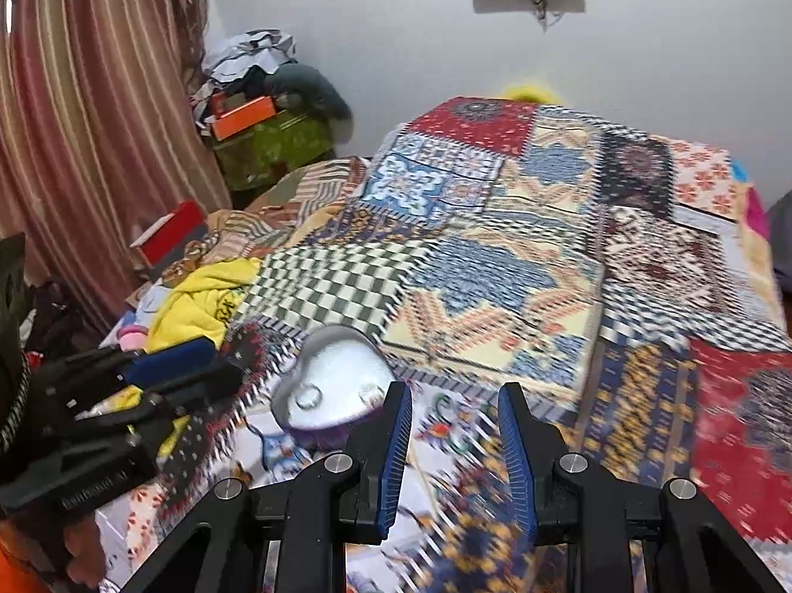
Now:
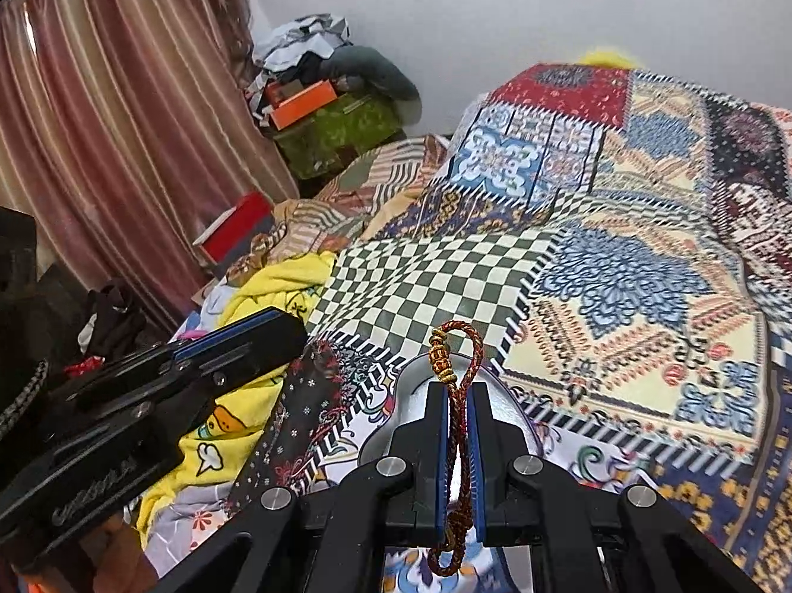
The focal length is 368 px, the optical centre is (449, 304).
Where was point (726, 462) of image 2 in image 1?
[550, 408]
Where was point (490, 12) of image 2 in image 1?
[427, 41]
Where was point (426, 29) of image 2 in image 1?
[366, 54]
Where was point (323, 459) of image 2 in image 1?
[245, 410]
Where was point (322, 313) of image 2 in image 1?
[248, 304]
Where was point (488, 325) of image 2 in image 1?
[373, 309]
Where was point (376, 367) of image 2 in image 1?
[288, 341]
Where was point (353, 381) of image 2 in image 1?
[270, 352]
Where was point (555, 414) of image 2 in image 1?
[417, 372]
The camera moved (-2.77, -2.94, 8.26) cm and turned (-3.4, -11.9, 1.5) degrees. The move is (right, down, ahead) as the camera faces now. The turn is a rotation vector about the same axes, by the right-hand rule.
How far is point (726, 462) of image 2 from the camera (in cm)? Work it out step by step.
In image 1: (550, 408)
Lens distortion: too large to triangulate
Depth ~ 14.0 cm
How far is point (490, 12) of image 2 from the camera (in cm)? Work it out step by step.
In image 1: (427, 41)
Lens distortion: too large to triangulate
Depth ~ 105.8 cm
